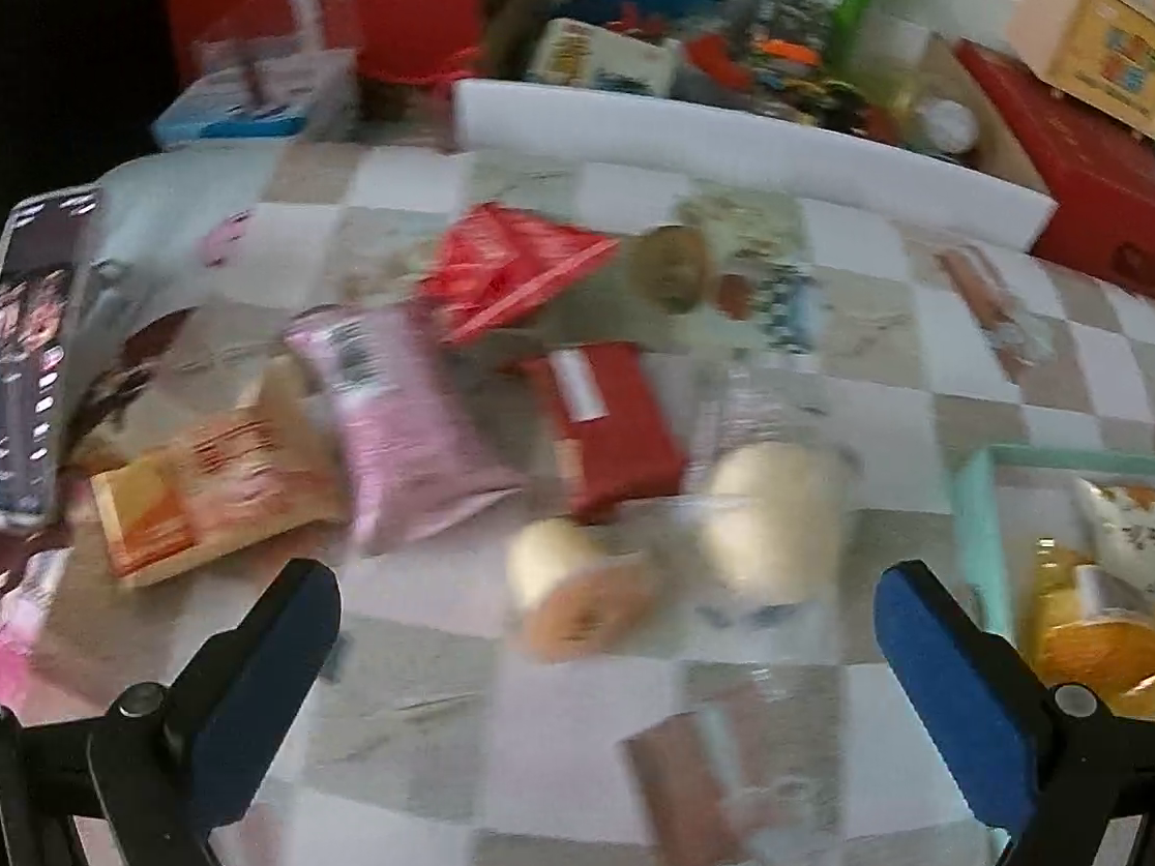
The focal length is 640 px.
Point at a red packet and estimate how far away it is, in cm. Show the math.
Pixel: (614, 446)
Edges: (556, 442), (658, 407)
Size in pixels = √((658 - 556)² + (442 - 407)²) = 108 px
Physical size ≈ 4.0 cm
Distance from the camera = focal length × physical size / size in pixels = 640 × 4.0 / 108 = 23.7 cm
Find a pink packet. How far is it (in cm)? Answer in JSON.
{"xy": [418, 465], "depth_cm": 20.5}
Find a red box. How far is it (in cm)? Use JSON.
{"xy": [430, 2], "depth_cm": 40.4}
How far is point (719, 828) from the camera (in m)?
0.17
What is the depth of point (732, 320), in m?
0.29
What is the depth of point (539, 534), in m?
0.20
